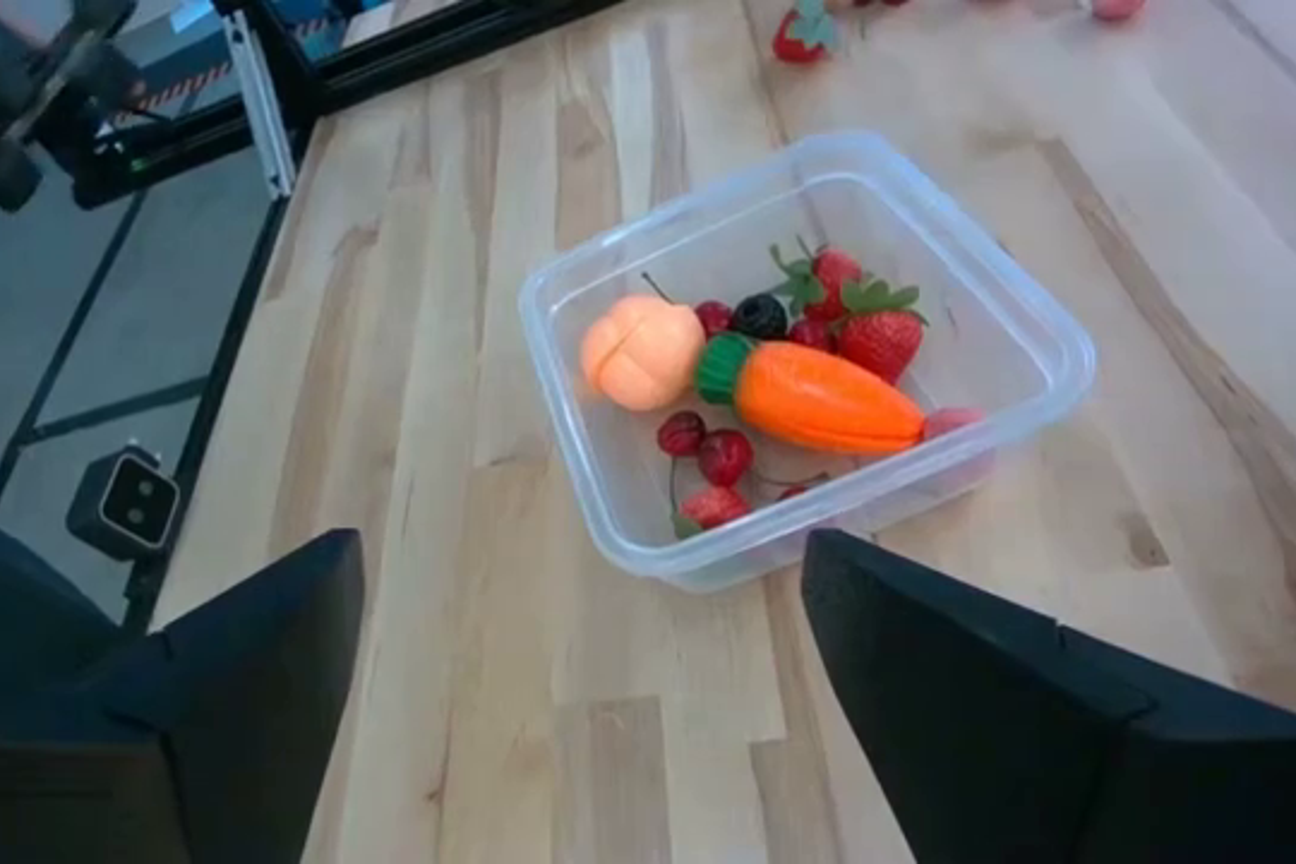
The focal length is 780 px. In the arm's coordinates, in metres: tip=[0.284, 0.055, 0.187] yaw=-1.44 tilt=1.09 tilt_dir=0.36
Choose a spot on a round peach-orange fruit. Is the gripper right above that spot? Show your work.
Round peach-orange fruit: pixel (644, 351)
Going straight down, the gripper lands at: (801, 844)
Error right in the image: about -0.022 m
Error up in the image: about 0.185 m
Image right, in the arm's axes = (cos(yaw), sin(yaw)) = (cos(-1.44), sin(-1.44)) = (0.130, -0.991)
Image up, in the arm's axes = (-sin(yaw), cos(yaw)) = (0.991, 0.130)
Move = error right * image right + error up * image up = -0.022 * (0.130, -0.991) + 0.185 * (0.991, 0.130) = (0.180, 0.046) m
Goal = tip + move = (0.284, 0.055) + (0.180, 0.046) = (0.464, 0.101) m
Distance to move = sqrt(0.180^2 + 0.046^2) = 0.186 m
Lined up (within 0.02 m)? 0.186 >= 0.02, so no
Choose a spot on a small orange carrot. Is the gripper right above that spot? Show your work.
Small orange carrot: pixel (824, 399)
Going straight down, the gripper lands at: (801, 844)
Error right in the image: about 0.043 m
Error up in the image: about 0.145 m
Image right, in the arm's axes = (cos(yaw), sin(yaw)) = (cos(-1.44), sin(-1.44)) = (0.130, -0.991)
Image up, in the arm's axes = (-sin(yaw), cos(yaw)) = (0.991, 0.130)
Move = error right * image right + error up * image up = 0.043 * (0.130, -0.991) + 0.145 * (0.991, 0.130) = (0.149, -0.024) m
Goal = tip + move = (0.284, 0.055) + (0.149, -0.024) = (0.433, 0.031) m
Distance to move = sqrt(0.149^2 + (-0.024)^2) = 0.151 m
Lined up (within 0.02 m)? 0.151 >= 0.02, so no
